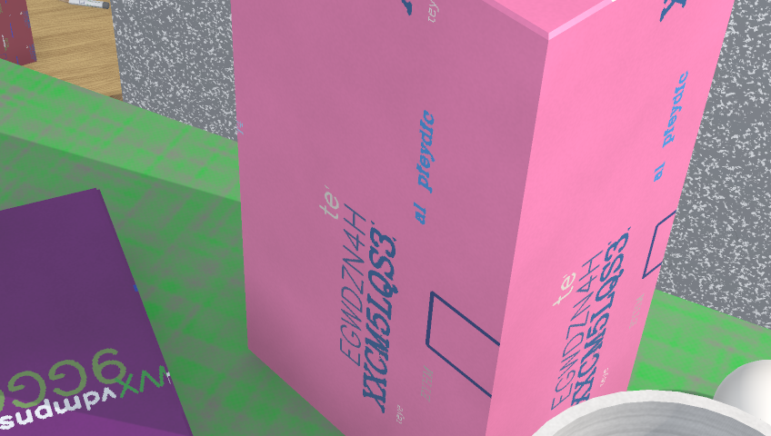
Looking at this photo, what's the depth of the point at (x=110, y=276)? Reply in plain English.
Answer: 381 mm from the camera.
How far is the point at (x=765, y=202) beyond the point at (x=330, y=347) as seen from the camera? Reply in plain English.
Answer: I'd say 171 mm.
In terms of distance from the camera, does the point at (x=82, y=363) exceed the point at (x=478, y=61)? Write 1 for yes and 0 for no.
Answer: 1
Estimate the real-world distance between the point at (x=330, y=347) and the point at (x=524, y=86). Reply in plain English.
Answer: Looks like 132 mm.
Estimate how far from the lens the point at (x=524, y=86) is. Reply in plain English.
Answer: 242 mm or so.
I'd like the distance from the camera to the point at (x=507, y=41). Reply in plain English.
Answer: I'd say 239 mm.
